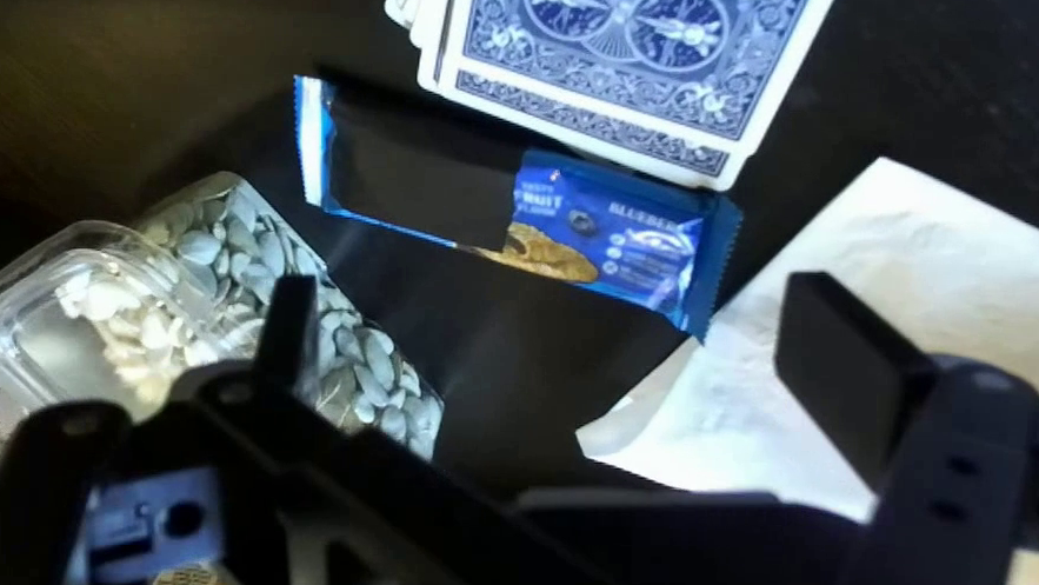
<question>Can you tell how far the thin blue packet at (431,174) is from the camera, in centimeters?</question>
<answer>27.3</answer>
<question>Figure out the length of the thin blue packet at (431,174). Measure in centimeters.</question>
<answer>14.0</answer>
